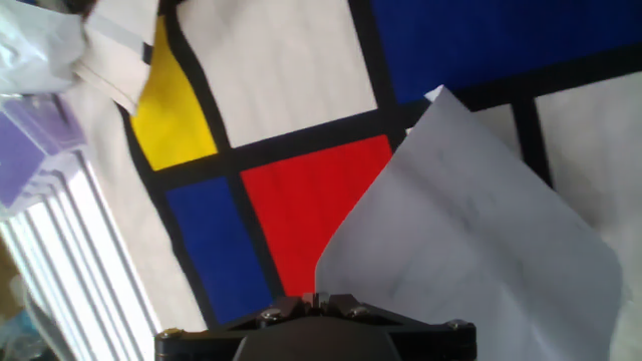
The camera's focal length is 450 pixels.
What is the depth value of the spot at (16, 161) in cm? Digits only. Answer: 49.8
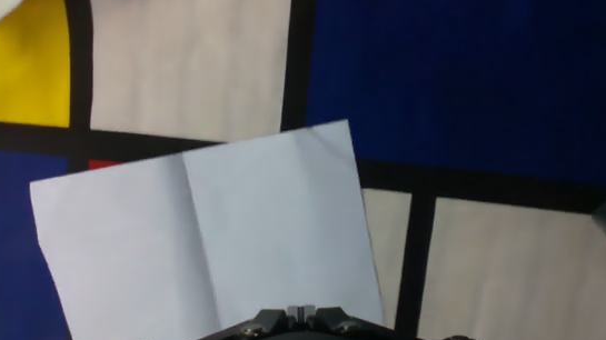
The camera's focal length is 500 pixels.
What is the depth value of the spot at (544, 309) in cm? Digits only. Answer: 43.1
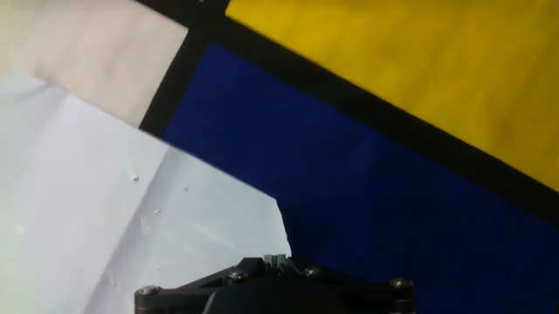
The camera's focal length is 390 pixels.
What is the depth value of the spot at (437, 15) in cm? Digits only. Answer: 31.6
